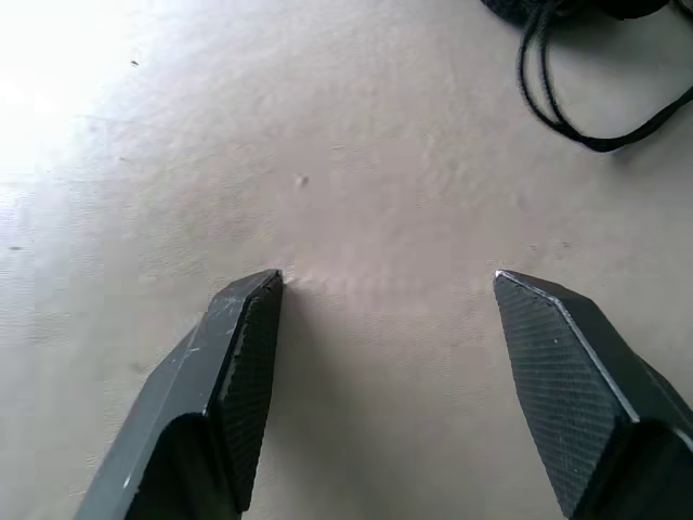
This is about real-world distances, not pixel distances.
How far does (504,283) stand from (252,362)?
60 mm

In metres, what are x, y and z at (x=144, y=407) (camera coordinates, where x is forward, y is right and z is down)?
(0.063, -0.030, 0.021)

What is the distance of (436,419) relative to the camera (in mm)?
91

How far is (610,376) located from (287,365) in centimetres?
6.1

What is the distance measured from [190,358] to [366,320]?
4.3cm

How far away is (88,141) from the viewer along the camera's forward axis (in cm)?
11.2

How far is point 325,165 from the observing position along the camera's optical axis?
0.377ft

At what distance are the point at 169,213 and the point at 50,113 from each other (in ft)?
0.15

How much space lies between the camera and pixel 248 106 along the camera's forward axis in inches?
4.73

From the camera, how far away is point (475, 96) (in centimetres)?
12.4

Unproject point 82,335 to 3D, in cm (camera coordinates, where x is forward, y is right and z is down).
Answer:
(9.4, -5.8, 1.6)

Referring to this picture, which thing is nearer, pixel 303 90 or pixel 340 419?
pixel 340 419

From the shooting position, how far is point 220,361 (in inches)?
2.59

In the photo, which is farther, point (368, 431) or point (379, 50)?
point (379, 50)

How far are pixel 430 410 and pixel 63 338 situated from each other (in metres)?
0.08

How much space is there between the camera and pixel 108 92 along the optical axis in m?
0.12

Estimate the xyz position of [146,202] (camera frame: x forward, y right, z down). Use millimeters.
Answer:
(107, -50, -15)

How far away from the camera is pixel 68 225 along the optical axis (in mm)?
103

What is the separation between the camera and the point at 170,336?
9.4cm

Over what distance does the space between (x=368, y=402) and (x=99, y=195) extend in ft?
0.27
